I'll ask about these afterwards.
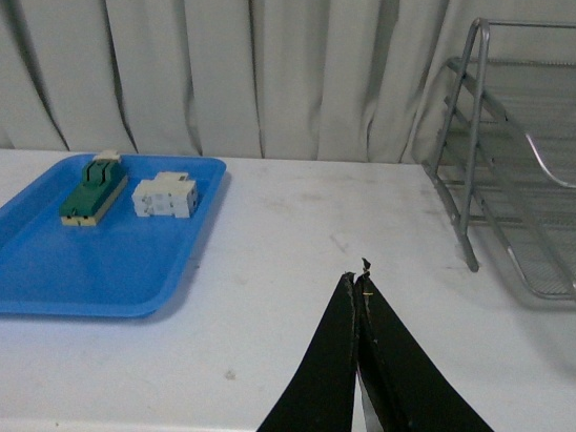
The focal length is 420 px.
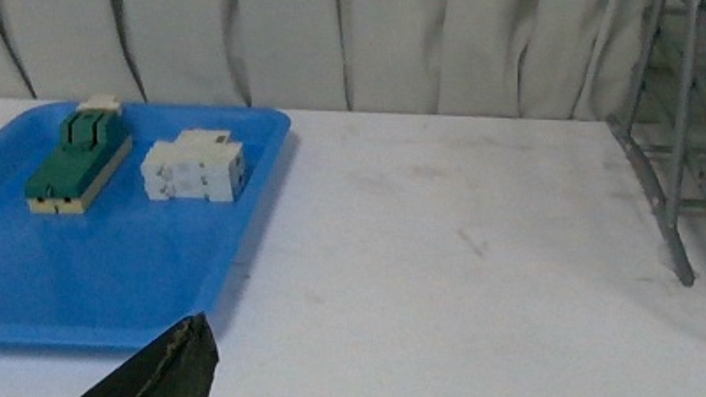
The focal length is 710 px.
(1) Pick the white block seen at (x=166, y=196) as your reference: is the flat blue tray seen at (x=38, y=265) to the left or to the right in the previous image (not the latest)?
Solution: Left.
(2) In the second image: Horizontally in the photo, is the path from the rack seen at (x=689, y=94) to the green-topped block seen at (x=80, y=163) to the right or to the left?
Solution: Left.
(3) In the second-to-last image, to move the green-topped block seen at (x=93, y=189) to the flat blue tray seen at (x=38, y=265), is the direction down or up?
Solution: Down.
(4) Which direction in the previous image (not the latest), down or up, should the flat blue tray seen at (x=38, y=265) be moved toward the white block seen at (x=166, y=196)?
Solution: Up.
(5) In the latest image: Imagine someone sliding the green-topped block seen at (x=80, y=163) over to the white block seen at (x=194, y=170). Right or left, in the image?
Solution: Right.
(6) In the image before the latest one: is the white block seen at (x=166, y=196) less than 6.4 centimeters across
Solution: No.
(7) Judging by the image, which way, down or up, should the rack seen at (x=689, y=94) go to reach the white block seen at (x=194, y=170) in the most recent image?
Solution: Down.
